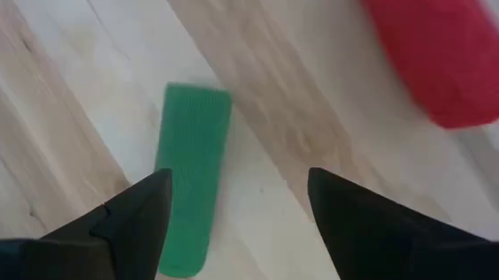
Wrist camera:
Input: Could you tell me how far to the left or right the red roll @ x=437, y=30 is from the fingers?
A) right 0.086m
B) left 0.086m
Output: A
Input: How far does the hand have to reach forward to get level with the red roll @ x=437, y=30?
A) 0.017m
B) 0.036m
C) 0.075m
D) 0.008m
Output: B
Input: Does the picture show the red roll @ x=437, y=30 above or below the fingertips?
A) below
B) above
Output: B
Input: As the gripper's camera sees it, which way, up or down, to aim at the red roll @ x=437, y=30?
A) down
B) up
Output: B
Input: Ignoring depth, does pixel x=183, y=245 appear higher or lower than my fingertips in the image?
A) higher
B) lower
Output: B
